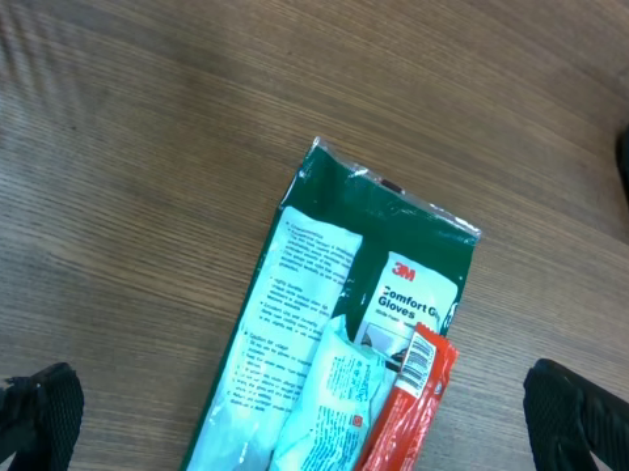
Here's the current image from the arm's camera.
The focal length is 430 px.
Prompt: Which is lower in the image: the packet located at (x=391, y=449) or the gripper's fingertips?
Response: the packet located at (x=391, y=449)

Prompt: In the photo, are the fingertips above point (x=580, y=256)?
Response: no

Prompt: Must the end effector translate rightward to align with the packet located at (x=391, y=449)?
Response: yes

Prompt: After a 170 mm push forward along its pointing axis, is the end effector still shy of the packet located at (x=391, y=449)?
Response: no

